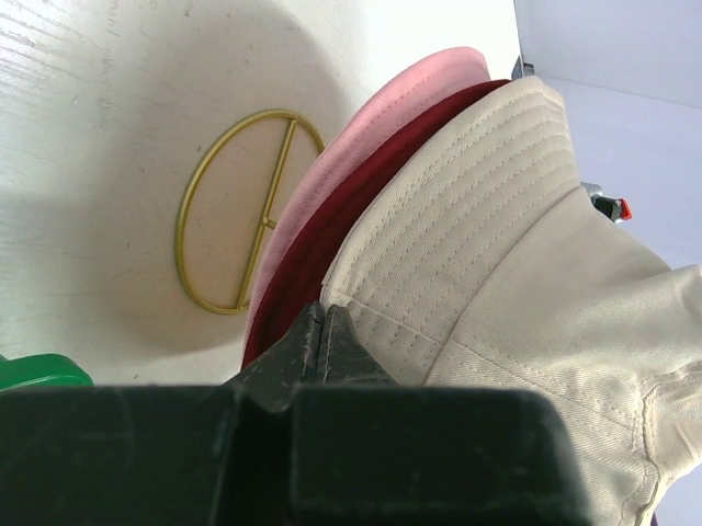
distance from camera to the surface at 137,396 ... 34 millimetres
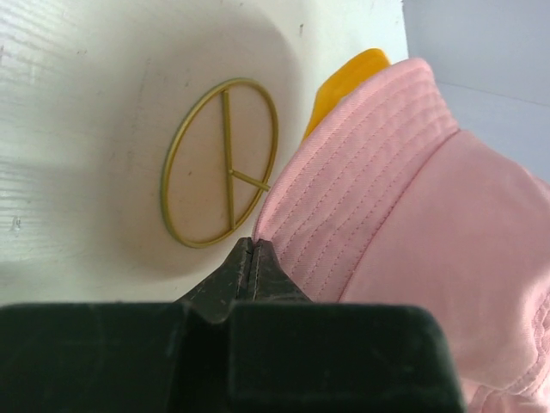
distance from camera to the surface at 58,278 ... 185 millimetres
